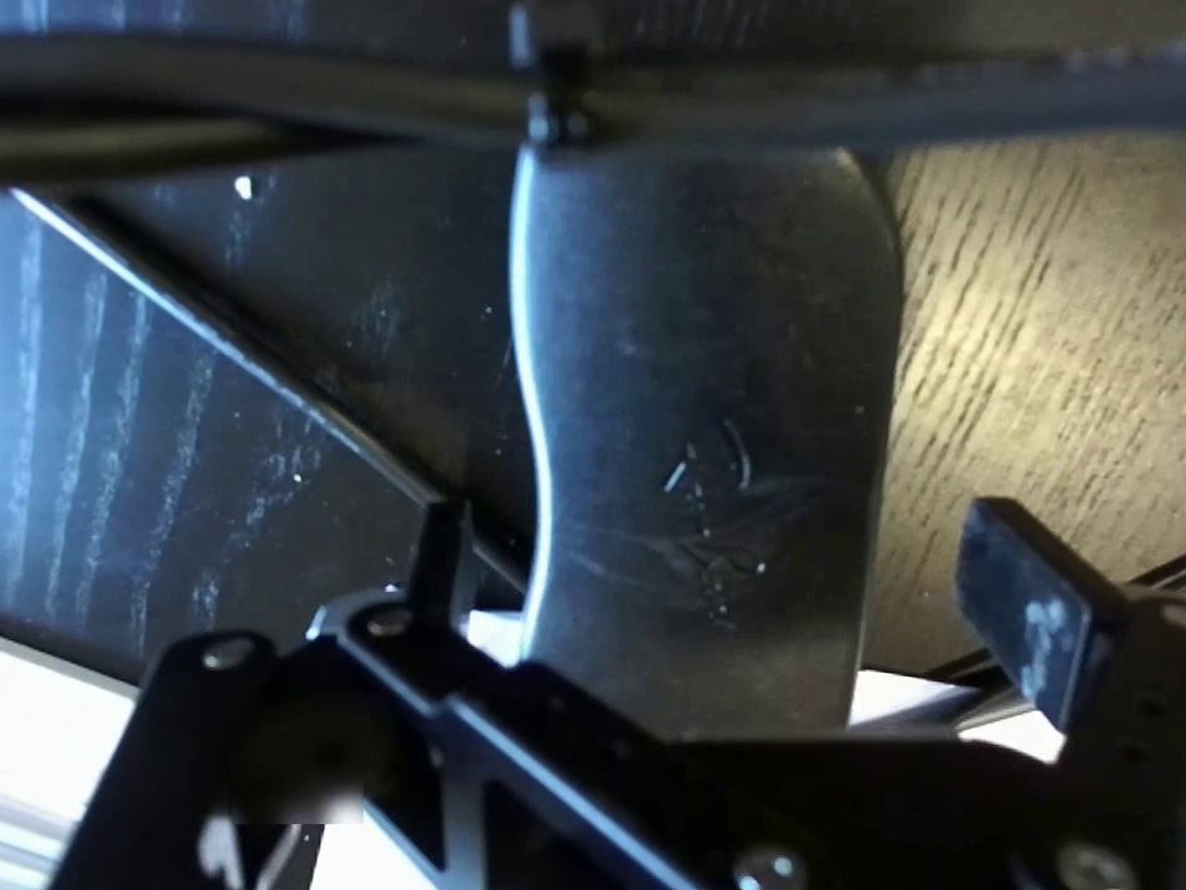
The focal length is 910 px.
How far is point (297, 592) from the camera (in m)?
0.24
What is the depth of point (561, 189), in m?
0.16
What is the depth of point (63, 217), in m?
0.20
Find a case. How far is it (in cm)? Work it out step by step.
Location: (710, 394)
Endpoints: (534, 445), (886, 445)
Apparent size = 886 - 534 = 352 px
Real size ~ 6.5 cm
Distance from the camera = focal length * real size / apparent size = 910 * 6.5 / 352 = 16.8 cm
